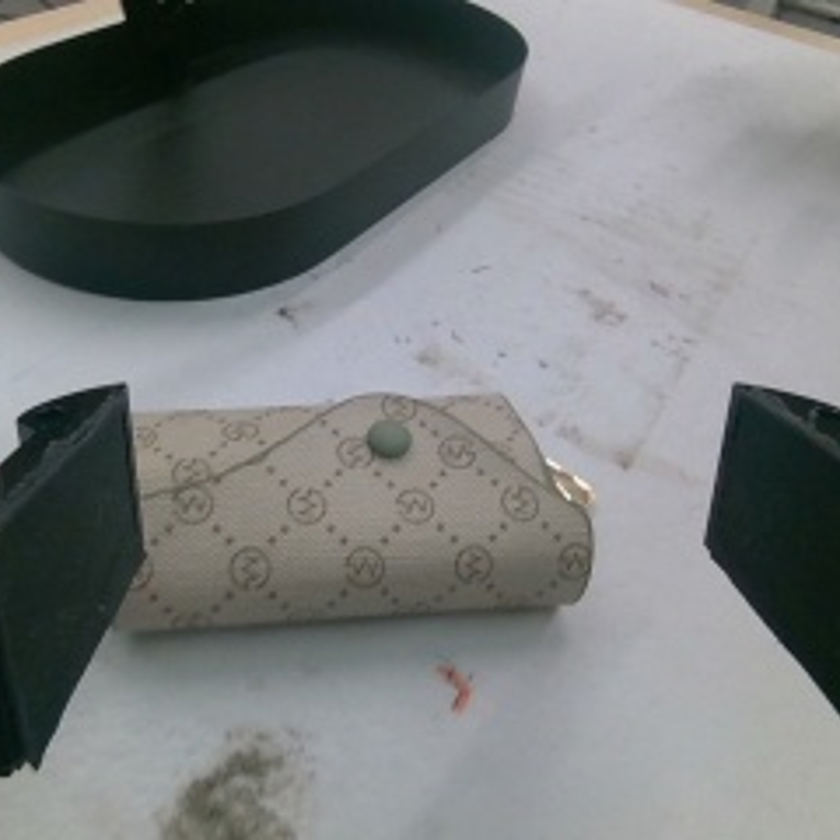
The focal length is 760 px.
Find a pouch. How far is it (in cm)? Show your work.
Pixel: (358, 512)
Opposite edges: (343, 399), (357, 619)
Apparent size = √((357 − 343)² + (619 − 399)²) = 220 px
True size ≈ 5.2 cm
Depth = focal length × true size / apparent size = 760 × 5.2 / 220 = 18.0 cm
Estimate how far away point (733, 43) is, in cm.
54.9
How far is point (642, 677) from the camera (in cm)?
17.8
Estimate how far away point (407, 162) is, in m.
0.31
